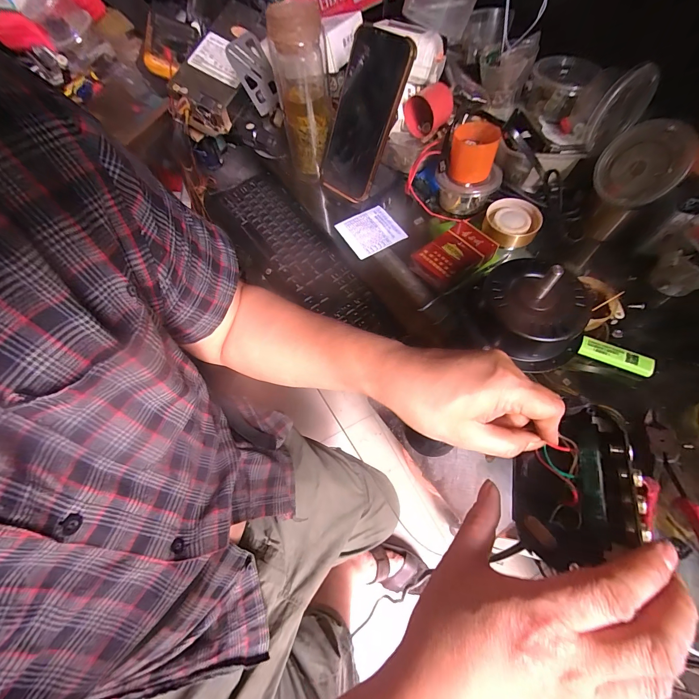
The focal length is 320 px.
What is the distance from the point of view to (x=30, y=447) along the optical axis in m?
0.193

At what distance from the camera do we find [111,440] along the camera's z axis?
234mm

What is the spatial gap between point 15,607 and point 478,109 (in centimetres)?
64.5

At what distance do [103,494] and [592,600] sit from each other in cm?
31.9

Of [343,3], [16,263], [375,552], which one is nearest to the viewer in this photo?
[16,263]

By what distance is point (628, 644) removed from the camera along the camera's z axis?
16.6 cm

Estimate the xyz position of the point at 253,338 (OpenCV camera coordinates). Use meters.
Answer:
(-0.102, -0.011, 0.341)

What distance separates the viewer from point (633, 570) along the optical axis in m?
0.176

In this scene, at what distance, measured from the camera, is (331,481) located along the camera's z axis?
0.538m

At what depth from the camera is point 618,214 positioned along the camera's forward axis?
36.4 cm

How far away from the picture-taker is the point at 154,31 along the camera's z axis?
1.922 feet

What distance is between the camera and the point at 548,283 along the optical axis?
25.7 centimetres

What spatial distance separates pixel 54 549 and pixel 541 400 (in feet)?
1.152

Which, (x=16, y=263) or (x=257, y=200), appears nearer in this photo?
(x=16, y=263)

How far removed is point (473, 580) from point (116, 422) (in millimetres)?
268

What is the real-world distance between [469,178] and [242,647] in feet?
2.096

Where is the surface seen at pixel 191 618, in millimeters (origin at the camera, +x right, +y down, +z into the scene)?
(-170, 291, 346)

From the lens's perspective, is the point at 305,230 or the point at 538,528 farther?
the point at 305,230

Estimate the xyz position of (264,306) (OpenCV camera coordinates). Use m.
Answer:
(-0.093, -0.047, 0.353)

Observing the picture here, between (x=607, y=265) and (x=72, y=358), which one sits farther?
(x=607, y=265)

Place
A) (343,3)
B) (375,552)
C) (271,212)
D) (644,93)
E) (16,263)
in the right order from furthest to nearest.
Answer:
1. (375,552)
2. (271,212)
3. (343,3)
4. (644,93)
5. (16,263)

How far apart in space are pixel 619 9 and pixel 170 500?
2.228ft

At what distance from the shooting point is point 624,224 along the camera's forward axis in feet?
1.258
